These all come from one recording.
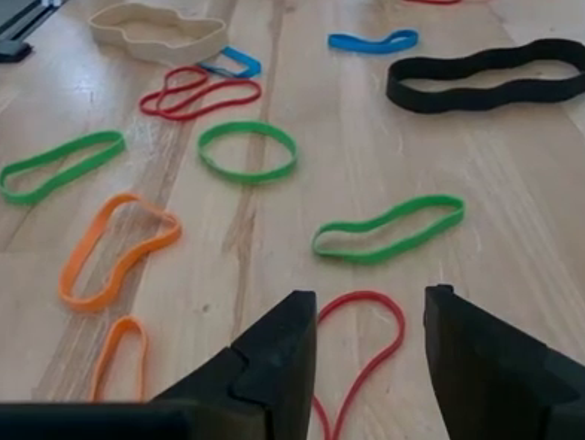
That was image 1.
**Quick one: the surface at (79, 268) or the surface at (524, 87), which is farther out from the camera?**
the surface at (524, 87)

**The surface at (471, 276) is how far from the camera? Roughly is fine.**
about 21 cm

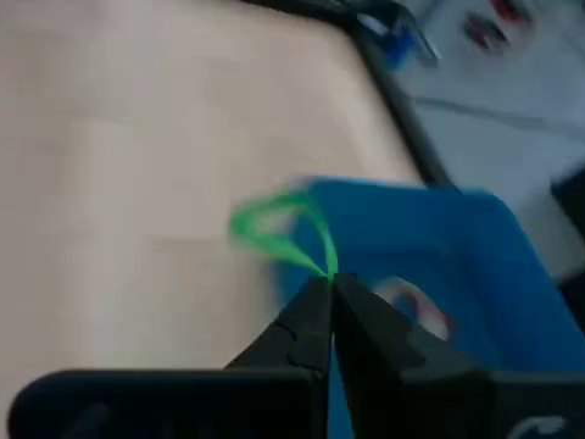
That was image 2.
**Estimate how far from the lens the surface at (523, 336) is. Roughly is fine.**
about 28 cm

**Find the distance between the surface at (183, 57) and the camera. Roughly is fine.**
about 36 cm

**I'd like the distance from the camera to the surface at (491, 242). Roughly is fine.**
about 31 cm

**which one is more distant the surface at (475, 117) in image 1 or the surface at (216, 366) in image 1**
the surface at (475, 117) in image 1

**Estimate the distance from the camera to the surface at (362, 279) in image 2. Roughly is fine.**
about 30 cm

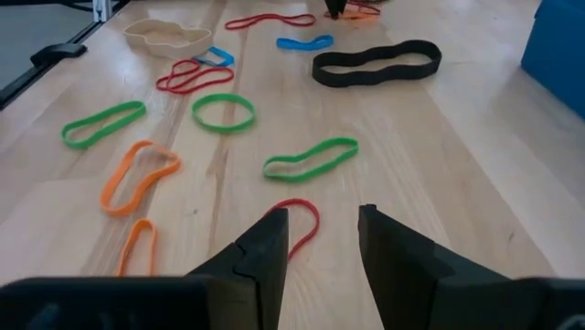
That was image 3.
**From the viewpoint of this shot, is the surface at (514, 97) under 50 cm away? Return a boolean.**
true

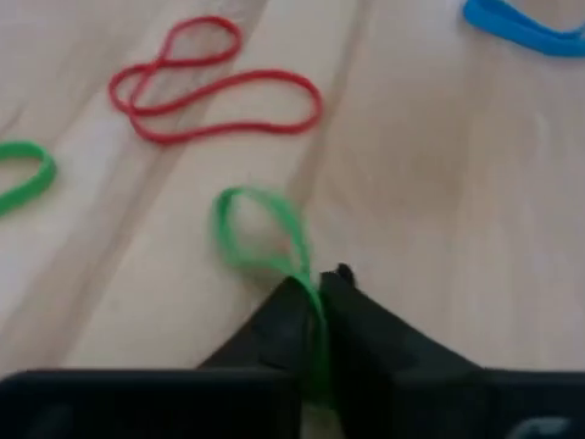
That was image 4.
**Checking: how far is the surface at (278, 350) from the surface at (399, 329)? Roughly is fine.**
about 2 cm

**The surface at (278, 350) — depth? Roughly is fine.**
about 6 cm

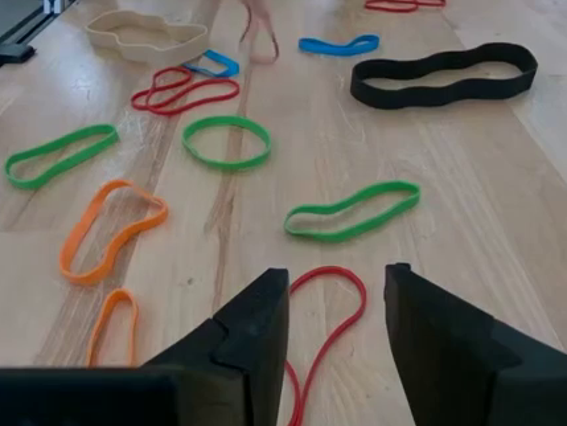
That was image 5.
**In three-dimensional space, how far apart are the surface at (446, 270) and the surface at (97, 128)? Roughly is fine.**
about 24 cm

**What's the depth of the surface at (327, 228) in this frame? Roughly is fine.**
about 23 cm

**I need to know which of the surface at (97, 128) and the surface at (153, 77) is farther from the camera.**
the surface at (153, 77)

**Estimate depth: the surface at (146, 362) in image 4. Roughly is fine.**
about 10 cm

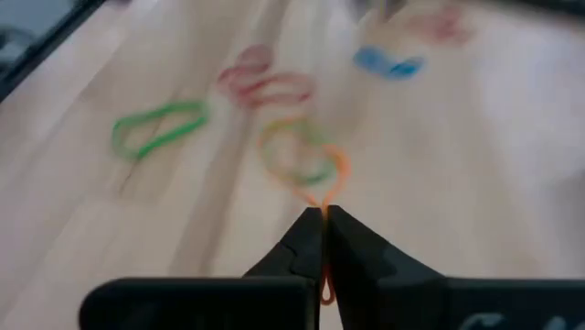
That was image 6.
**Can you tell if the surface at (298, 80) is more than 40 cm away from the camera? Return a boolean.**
false

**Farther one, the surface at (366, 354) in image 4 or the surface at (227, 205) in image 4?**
the surface at (227, 205) in image 4

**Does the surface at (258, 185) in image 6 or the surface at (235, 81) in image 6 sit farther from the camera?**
the surface at (235, 81) in image 6

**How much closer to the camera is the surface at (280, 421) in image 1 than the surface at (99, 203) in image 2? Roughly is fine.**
18 cm

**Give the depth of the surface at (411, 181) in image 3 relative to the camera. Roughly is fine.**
about 21 cm

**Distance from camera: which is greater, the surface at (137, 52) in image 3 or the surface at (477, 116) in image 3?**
the surface at (137, 52) in image 3

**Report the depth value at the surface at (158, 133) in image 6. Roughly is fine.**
about 23 cm

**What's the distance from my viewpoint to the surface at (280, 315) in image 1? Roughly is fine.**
about 9 cm

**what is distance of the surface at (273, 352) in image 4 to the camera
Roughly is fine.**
about 6 cm

